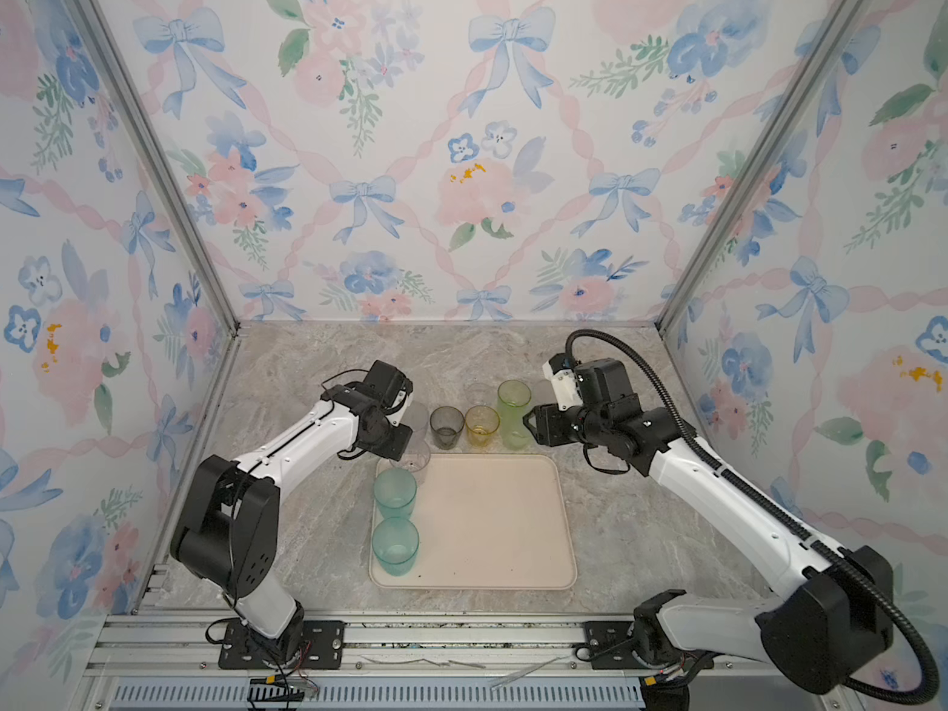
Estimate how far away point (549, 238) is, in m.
1.09
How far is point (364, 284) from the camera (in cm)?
119.2
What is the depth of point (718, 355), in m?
1.07
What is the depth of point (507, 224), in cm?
106.5
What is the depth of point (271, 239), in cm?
108.3
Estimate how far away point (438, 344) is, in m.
1.21
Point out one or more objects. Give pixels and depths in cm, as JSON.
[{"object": "small clear glass", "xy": [480, 394], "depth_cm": 107.7}, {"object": "beige plastic tray", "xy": [484, 522], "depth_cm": 90.3}, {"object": "dark grey glass", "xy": [447, 422], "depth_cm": 101.6}, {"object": "yellow glass", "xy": [480, 425], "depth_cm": 101.4}]
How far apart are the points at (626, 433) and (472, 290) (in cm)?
70.4
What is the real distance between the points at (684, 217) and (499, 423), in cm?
65.0
